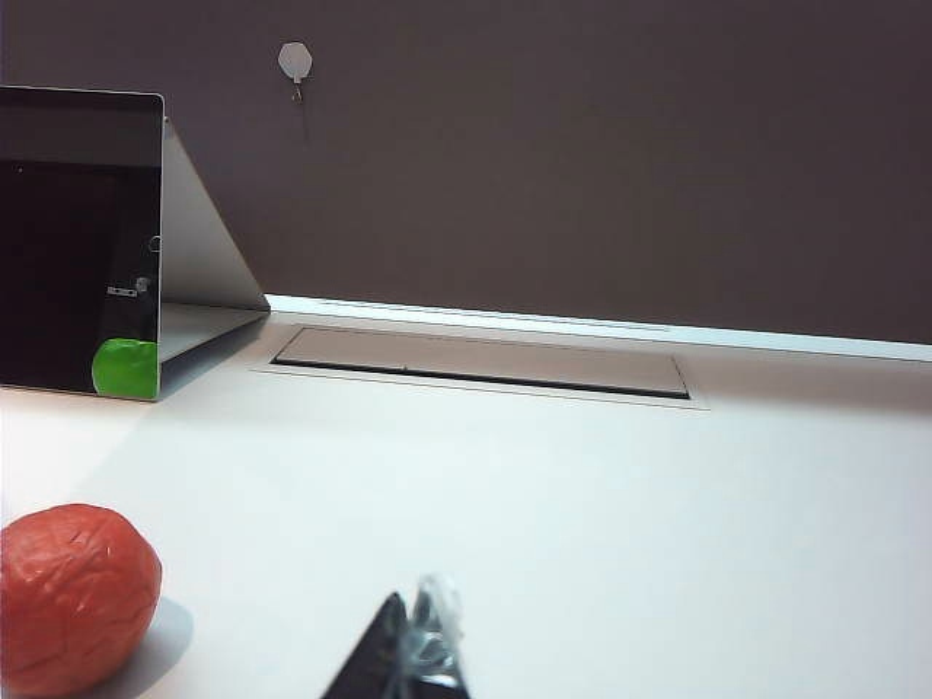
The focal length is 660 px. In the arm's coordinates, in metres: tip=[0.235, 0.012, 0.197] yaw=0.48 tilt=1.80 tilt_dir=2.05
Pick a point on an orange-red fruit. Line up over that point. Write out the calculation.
Orange-red fruit: at (73, 597)
Spot straight below the gripper: below the picture
Error right in the picture ≈ -0.144 m
Error up in the picture ≈ 0.131 m
Picture right, in the arm's axes = (cos(yaw), sin(yaw)) = (cos(0.48), sin(0.48)) = (0.887, 0.462)
Picture up, in the arm's axes = (-sin(yaw), cos(yaw)) = (-0.462, 0.887)
Move = error right × picture right + error up × picture up = -0.144 × (0.887, 0.462) + 0.131 × (-0.462, 0.887) = (-0.188, 0.050) m
New position = tip + move = (0.235, 0.012) + (-0.188, 0.050) = (0.047, 0.062) m
Distance to move = √((-0.188)² + 0.050²) = 0.195 m
Lined up to begin with (within 0.02 m)? 0.195 ≥ 0.02, so no
